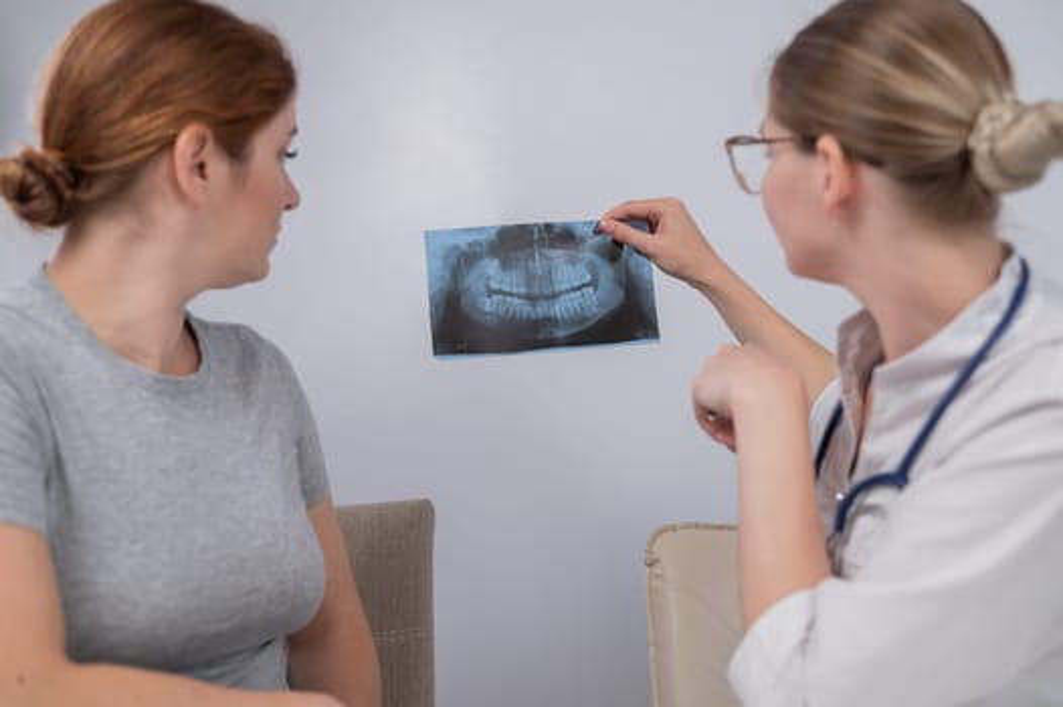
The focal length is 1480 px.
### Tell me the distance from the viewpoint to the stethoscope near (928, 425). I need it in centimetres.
Roughly 121 cm.

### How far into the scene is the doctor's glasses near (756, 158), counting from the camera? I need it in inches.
Looks like 53 in.

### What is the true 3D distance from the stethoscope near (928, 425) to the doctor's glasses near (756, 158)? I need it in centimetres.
It comes to 30 cm.

